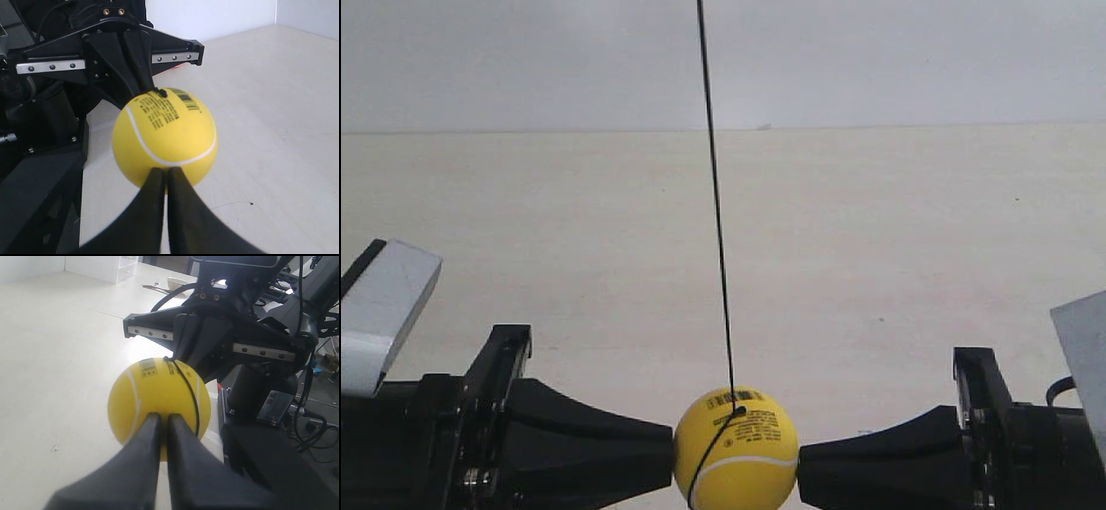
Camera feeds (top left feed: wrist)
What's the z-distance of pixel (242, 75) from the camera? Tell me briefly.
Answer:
About 610 millimeters.
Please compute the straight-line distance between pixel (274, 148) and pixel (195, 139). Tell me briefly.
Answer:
Estimated: 296 millimeters.
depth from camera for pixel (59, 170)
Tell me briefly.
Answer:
That's 387 millimeters.
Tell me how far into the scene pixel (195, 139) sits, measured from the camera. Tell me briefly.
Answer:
Looks like 120 millimeters.
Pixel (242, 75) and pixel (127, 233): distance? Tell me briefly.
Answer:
Somewhere around 586 millimeters.
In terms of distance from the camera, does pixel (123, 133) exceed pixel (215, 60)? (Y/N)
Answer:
N
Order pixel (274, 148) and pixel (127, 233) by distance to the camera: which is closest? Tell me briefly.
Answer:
That's pixel (127, 233).
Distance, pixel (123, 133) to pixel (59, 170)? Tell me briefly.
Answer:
It comes to 307 millimeters.
